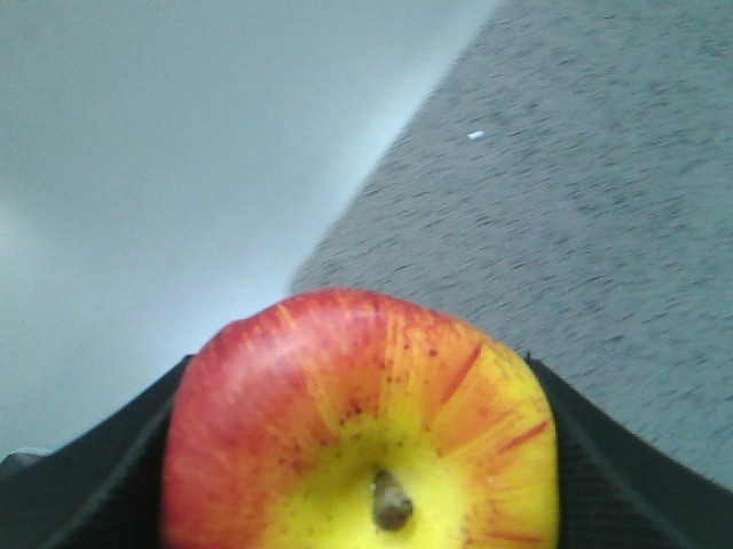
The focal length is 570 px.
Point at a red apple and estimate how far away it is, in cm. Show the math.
Pixel: (345, 418)
Endpoints: (172, 418), (552, 418)
Apparent size = 552 - 172 = 380 px
Actual size ≈ 6.0 cm
Distance = focal length × actual size / apparent size = 570 × 6.0 / 380 = 9.0 cm
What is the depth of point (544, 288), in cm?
28.4
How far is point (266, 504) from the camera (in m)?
0.081
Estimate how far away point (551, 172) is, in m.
0.313
